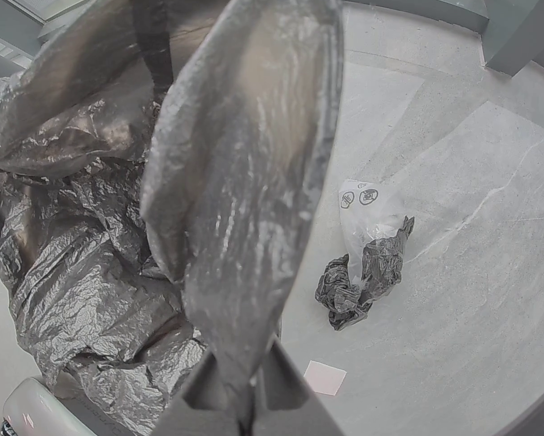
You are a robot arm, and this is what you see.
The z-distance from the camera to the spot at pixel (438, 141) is 286 mm.
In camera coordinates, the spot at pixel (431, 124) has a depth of 287 mm.
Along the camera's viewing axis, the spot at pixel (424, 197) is 290 mm out.
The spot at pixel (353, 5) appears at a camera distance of 306 mm.
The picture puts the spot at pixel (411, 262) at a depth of 292 mm.
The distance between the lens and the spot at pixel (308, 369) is 316 mm.
